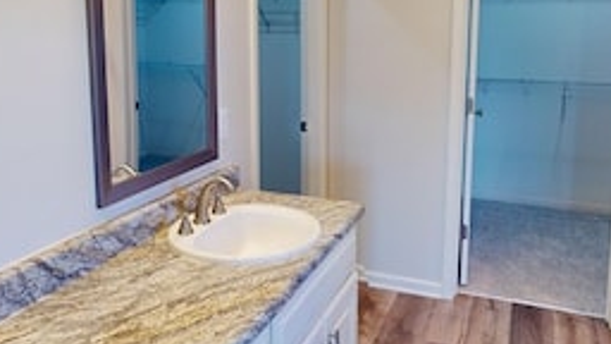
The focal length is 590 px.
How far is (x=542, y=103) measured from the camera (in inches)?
189

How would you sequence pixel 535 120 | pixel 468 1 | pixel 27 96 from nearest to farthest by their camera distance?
pixel 27 96 → pixel 468 1 → pixel 535 120

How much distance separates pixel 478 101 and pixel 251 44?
310 cm

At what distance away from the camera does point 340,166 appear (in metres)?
3.34

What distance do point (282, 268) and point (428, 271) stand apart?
1.85 meters

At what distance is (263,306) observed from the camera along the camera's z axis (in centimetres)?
145

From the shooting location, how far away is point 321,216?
2.05 metres

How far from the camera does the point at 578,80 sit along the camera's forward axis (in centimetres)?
459

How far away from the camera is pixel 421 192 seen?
3210 millimetres

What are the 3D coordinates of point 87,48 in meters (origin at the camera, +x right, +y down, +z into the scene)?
(-0.58, -0.34, 1.56)

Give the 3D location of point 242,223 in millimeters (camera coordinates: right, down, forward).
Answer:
(-216, 161, 2072)

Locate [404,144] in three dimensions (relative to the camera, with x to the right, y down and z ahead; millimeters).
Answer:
(528, -164, 3170)

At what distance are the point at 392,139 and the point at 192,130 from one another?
139 centimetres

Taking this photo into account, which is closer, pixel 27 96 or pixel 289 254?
pixel 27 96

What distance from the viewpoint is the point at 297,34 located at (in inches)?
155

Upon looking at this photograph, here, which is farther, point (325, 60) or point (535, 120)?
point (535, 120)

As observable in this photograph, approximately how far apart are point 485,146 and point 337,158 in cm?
222

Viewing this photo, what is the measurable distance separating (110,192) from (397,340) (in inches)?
68.5

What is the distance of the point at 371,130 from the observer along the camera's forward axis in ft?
10.6

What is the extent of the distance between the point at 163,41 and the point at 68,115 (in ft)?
1.61

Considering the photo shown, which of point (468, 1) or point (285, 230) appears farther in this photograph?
point (468, 1)

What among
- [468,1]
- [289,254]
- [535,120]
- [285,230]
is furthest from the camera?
[535,120]

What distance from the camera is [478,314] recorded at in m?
3.17
